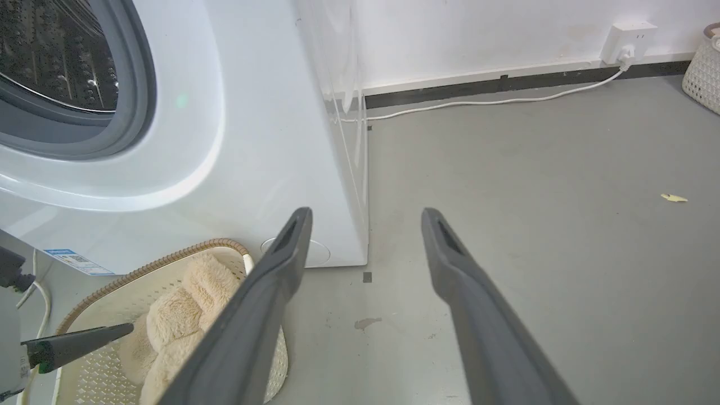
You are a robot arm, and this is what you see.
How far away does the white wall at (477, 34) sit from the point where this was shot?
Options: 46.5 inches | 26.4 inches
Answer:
26.4 inches
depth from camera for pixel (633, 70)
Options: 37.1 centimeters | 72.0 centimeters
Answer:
72.0 centimeters
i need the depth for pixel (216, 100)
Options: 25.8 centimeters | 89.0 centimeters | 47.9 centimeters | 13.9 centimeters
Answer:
25.8 centimeters
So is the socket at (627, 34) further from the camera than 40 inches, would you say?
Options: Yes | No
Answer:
No
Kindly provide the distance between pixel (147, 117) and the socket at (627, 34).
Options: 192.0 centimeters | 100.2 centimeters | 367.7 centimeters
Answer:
100.2 centimeters
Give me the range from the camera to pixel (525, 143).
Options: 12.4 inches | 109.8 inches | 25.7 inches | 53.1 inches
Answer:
25.7 inches
